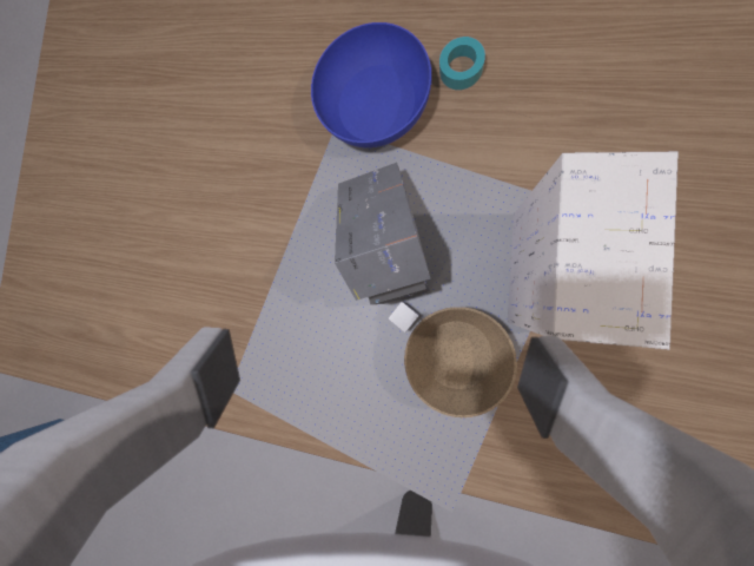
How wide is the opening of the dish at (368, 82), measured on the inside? around 13.5 cm
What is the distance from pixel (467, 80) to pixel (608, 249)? around 27.3 cm
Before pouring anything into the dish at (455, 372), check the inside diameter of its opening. around 10.6 cm
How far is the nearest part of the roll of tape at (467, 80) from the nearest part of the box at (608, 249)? around 16.1 cm
